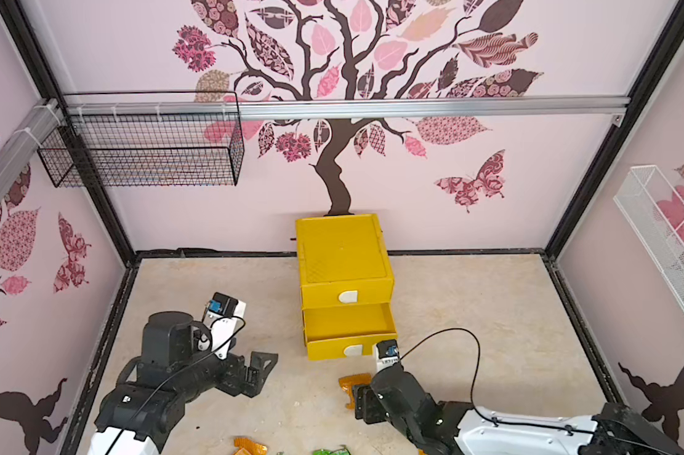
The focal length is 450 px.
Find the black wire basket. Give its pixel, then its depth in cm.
(98, 140), 107.0 cm
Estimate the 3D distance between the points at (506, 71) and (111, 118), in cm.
82.5
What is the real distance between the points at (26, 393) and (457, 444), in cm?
78.5
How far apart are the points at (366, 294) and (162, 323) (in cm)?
44.3
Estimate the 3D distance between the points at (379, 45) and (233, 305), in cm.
60.3
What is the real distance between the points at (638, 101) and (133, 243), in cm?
125.3
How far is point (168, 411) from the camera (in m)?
0.529
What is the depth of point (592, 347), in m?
1.098
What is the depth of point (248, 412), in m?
0.950
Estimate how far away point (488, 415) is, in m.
0.602
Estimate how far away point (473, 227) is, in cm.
120.5
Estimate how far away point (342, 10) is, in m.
0.832
